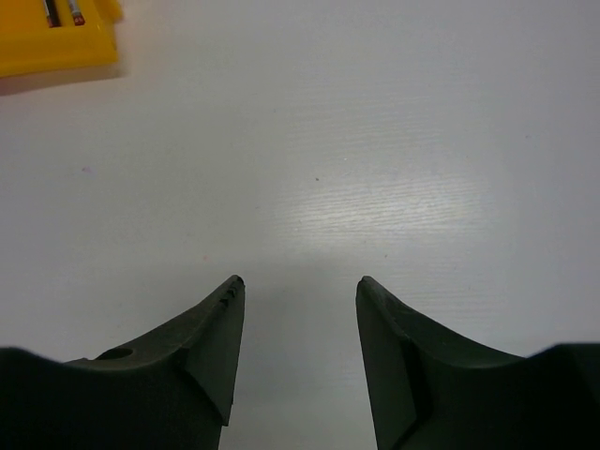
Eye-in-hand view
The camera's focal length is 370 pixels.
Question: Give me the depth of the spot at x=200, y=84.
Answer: The distance from the camera to the spot at x=200, y=84 is 31 cm.

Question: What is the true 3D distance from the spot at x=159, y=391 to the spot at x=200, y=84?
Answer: Measured in 3D, the distance from the spot at x=159, y=391 to the spot at x=200, y=84 is 30 cm.

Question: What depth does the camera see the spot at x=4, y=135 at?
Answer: The distance from the camera to the spot at x=4, y=135 is 31 cm.

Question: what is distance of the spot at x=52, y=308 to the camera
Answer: The spot at x=52, y=308 is at a depth of 30 cm.

